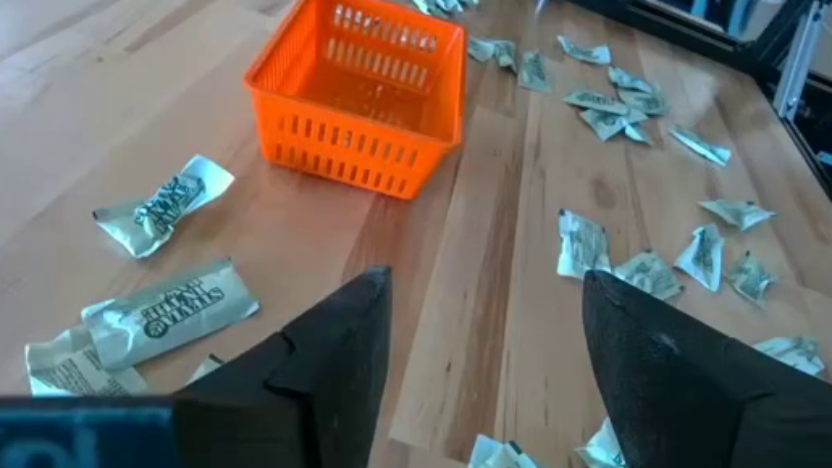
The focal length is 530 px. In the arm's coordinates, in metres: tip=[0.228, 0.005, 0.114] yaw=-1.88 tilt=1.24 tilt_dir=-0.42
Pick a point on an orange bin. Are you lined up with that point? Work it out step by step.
Orange bin: at (356, 75)
Going straight down, the gripper lands: below the image
Gap right in the image ≈ -0.049 m
Gap up in the image ≈ 0.292 m
Image right, in the arm's axes = (cos(yaw), sin(yaw)) = (cos(-1.88), sin(-1.88)) = (-0.304, -0.953)
Image up, in the arm's axes = (-sin(yaw), cos(yaw)) = (0.953, -0.304)
Move = gap right × image right + gap up × image up = -0.049 × (-0.304, -0.953) + 0.292 × (0.953, -0.304) = (0.293, -0.042) m
Target = tip + move = (0.228, 0.005) + (0.293, -0.042) = (0.521, -0.037) m
Length of the move = √(0.293² + (-0.042)²) = 0.296 m
Lined up (within 0.02 m)? 0.296 ≥ 0.02, so no
